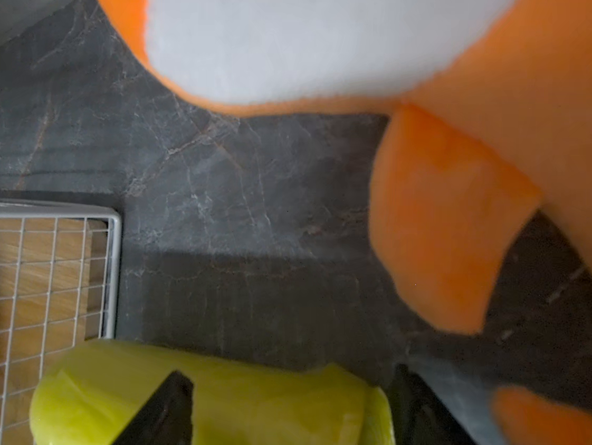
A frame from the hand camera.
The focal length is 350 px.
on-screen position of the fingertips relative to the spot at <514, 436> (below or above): above
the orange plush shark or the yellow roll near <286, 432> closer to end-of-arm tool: yellow roll
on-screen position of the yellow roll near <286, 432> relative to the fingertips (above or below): below
